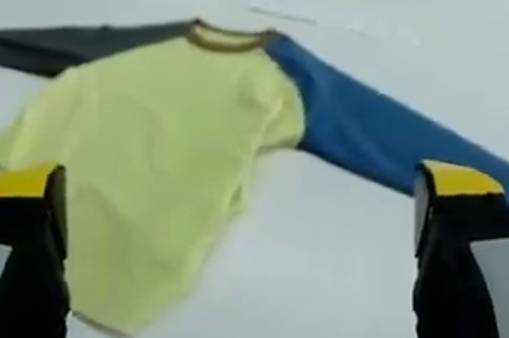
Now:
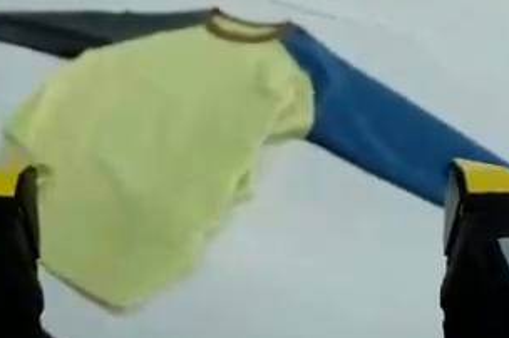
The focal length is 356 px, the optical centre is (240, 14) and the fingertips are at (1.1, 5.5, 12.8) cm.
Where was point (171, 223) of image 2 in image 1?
[166, 244]
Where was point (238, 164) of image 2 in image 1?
[230, 179]
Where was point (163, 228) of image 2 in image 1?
[158, 250]
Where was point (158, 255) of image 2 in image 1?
[155, 278]
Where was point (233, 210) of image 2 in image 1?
[228, 227]
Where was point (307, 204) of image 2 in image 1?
[303, 215]
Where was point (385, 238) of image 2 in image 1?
[385, 243]
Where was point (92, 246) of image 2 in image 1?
[90, 274]
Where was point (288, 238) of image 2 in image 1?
[287, 250]
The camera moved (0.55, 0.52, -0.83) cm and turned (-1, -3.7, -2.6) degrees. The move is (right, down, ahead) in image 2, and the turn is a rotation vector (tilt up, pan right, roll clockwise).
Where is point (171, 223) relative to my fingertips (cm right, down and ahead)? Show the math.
In image 1: (166, 244)
Lens distortion: too large to triangulate
Estimated depth ~ 24.7 cm
Right of the camera ~ -5.5 cm
Down from the camera ~ 16.8 cm
Offset = (right, down, depth) - fingertips = (-5.5, 16.8, 24.7) - (1.1, 5.5, 12.8) = (-6.6, 11.3, 11.9) cm
Would the fingertips close on that exact spot? no
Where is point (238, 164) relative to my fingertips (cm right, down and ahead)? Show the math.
In image 1: (230, 179)
Lens distortion: too large to triangulate
Estimated depth ~ 30.2 cm
Right of the camera ~ -0.2 cm
Down from the camera ~ 13.6 cm
Offset = (right, down, depth) - fingertips = (-0.2, 13.6, 30.2) - (1.1, 5.5, 12.8) = (-1.3, 8.1, 17.4) cm
Would the fingertips close on that exact spot? no
